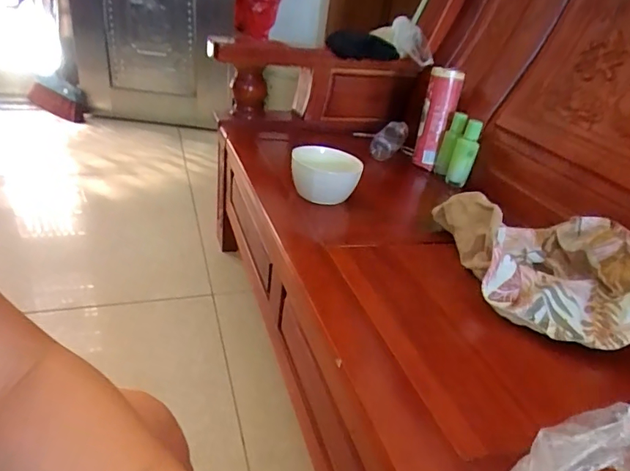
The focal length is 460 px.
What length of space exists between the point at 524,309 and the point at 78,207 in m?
2.015

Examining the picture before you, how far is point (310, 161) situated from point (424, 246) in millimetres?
300

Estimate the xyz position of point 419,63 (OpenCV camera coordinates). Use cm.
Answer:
(26.8, -44.3, 117.5)

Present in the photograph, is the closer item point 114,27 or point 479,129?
point 479,129

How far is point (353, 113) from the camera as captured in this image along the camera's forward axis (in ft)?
4.126

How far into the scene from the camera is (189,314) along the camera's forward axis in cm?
111.5

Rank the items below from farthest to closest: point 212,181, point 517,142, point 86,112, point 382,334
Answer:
point 86,112 → point 212,181 → point 517,142 → point 382,334

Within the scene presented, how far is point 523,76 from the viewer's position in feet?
3.381

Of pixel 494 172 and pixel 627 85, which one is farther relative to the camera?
pixel 494 172

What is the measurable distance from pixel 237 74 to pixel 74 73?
45.88 inches

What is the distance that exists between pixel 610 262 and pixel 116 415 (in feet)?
2.277

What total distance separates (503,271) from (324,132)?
0.673 m

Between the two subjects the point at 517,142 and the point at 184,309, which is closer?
the point at 517,142

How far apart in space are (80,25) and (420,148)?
148.1 cm

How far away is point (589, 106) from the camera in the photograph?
0.868m

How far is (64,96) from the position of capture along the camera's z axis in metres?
1.940

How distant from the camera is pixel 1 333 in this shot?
0.281 meters

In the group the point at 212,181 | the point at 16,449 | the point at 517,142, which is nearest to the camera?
the point at 16,449

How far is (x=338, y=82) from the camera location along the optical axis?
1.230 metres

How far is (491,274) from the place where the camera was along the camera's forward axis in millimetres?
647

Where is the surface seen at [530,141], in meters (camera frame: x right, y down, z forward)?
(0.430, -0.188, 0.915)

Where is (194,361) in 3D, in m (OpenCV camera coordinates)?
(-0.264, 0.276, 1.002)

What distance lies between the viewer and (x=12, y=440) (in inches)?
10.30
